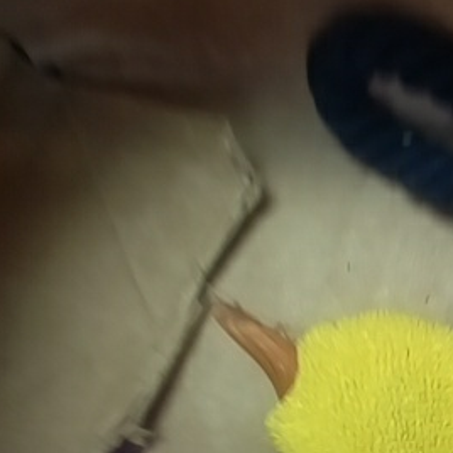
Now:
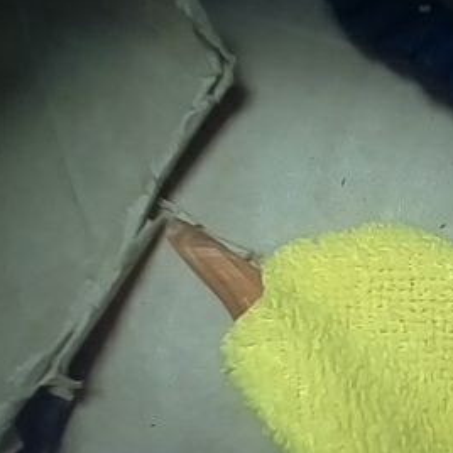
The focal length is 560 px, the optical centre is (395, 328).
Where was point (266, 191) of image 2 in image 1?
[289, 277]
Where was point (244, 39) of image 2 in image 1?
[266, 157]
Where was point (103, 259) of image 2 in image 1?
[163, 334]
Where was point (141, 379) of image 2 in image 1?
[196, 427]
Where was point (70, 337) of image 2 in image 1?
[141, 396]
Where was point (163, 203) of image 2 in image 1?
[208, 288]
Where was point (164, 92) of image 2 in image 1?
[205, 200]
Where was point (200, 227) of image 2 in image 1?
[239, 306]
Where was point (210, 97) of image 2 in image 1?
[243, 208]
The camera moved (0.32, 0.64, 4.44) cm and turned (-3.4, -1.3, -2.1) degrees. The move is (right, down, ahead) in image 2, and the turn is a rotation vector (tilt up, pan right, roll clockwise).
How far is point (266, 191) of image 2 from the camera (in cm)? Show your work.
Same point in image 1: (289, 277)
Lens distortion: small
Without the rotation = (289, 277) rotated by (3.4, 1.3, 2.1) degrees = (304, 240)
Parallax in y = 240 - 191 = 49 px
Pixels from centre = 240 - 328 = -88 px
Depth = (focal length * move down - pixels from centre * move ahead) / parallax = (560 * 0.64 - (-88) * 4.44) / 49 = (358.4 - (-390.72)) / 49 = 749.12 / 49 = 15.3 cm
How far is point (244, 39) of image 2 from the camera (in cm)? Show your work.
Same point in image 1: (266, 157)
Lens distortion: too large to triangulate
Estimated depth ~ 16.2 cm
